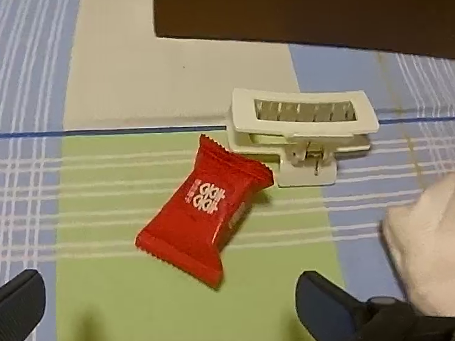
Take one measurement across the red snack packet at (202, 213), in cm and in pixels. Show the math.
Actual size: about 6.3 cm
Edge pixels: (175, 265), (234, 153)
Size in pixels = sqrt((234 - 175)^2 + (265 - 153)^2) = 127 px
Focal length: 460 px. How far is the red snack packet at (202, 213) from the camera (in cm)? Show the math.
Distance = focal length * actual size / size in pixels = 460 * 6.3 / 127 = 22.8 cm
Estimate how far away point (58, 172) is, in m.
0.246
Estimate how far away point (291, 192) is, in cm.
24.6
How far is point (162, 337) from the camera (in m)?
0.205
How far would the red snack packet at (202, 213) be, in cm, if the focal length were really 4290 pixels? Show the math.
Distance = focal length * actual size / size in pixels = 4290 * 6.3 / 127 = 212.8 cm
